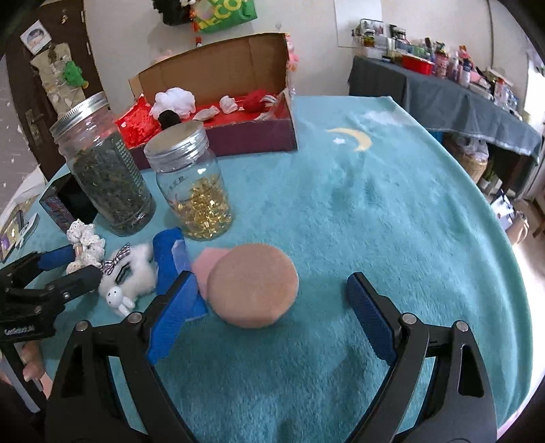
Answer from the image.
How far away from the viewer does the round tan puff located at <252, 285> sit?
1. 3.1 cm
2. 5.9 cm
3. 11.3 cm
3
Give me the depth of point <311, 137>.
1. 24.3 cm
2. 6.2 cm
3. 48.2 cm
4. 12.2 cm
1
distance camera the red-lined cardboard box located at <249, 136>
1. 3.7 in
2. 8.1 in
2
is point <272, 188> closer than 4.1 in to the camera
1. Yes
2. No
2
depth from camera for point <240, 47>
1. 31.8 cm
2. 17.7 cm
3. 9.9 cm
1
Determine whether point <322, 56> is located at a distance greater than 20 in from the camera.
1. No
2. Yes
2
